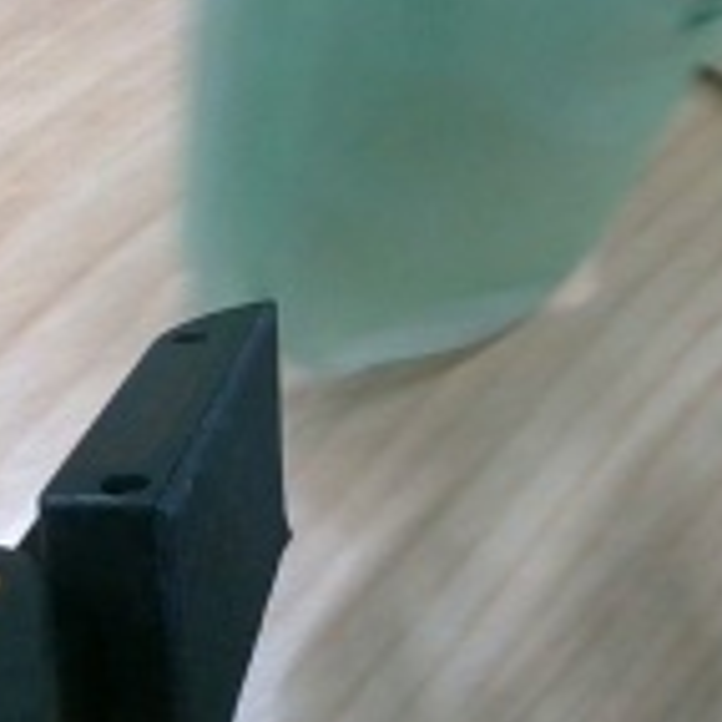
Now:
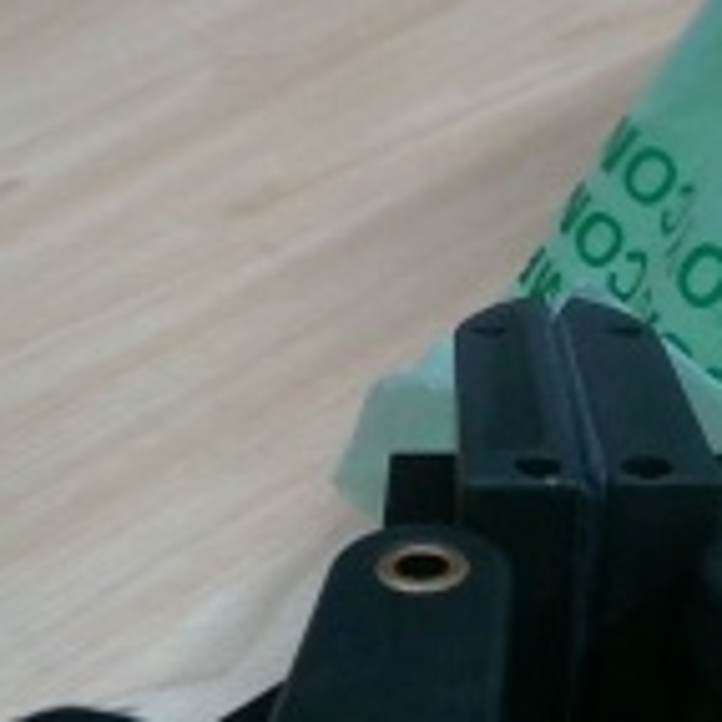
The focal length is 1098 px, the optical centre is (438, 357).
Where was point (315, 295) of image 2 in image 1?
out of view
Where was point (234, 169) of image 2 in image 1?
out of view
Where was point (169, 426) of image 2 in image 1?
out of view
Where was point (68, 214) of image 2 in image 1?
out of view
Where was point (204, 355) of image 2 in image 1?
out of view
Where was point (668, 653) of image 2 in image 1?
on the gripper
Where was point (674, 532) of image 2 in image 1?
on the gripper
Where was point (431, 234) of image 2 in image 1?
out of view
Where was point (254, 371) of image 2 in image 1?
out of view
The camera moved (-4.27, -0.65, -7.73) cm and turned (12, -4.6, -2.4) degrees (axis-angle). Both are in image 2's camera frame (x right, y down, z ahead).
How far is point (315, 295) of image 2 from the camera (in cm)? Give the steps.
Match in image 1: out of view, so can't triangulate
Depth by eye ≈ 25.8 cm
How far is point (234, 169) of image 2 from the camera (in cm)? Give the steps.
Match in image 1: out of view, so can't triangulate
Depth by eye ≈ 29.2 cm
